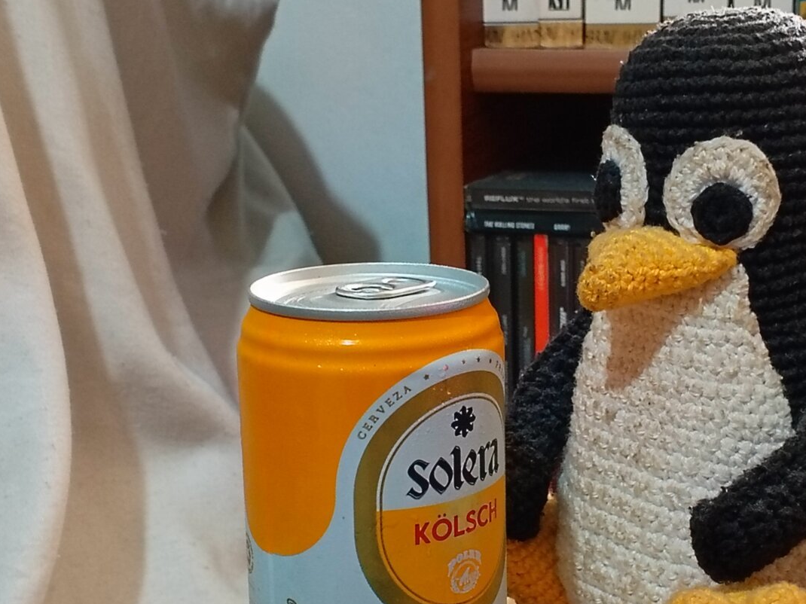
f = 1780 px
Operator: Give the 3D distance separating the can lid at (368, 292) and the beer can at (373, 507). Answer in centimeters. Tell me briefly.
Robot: distance from the can lid at (368, 292) to the beer can at (373, 507) is roughly 5.1cm
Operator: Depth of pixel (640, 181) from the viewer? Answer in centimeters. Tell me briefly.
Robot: In this image, the depth of pixel (640, 181) is roughly 40.1cm.
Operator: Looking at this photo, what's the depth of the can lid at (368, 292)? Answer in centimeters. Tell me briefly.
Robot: Looking through the camera, the can lid at (368, 292) is about 40.0cm away.
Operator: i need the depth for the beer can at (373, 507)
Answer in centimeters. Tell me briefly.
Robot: The depth of the beer can at (373, 507) is 38.1cm.
